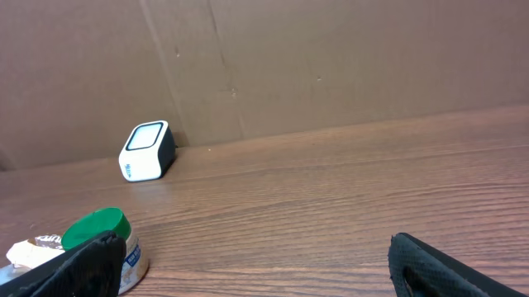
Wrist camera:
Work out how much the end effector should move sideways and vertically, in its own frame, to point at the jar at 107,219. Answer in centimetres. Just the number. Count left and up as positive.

[18.2, -13.4]

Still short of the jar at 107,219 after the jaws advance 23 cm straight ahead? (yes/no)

no

